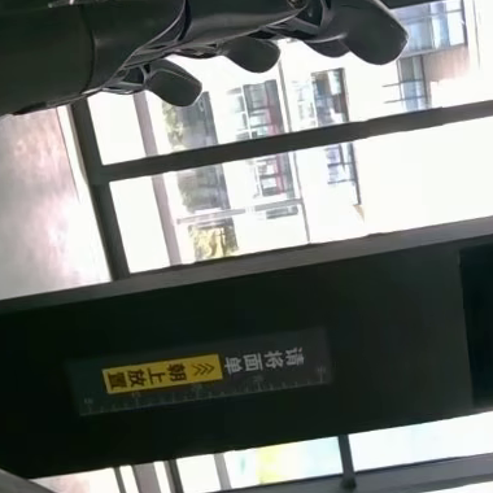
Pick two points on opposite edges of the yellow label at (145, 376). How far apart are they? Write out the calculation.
Actual span ≈ 8.2 cm
Opposite edges: (103, 382), (220, 366)
Apparent span = √((220 − 103)² + (382 − 366)²) = 118 px
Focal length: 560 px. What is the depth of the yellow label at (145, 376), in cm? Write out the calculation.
Distance from the camera = focal length × actual span ÷ apparent span = 560 × 8.2 ÷ 118 = 38.9 cm
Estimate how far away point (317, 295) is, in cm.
36.1
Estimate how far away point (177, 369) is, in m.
0.376
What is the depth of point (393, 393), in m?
0.372
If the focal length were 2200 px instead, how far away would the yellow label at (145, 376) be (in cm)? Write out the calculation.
Distance from the camera = focal length × actual span ÷ apparent span = 2200 × 8.2 ÷ 118 = 152.9 cm
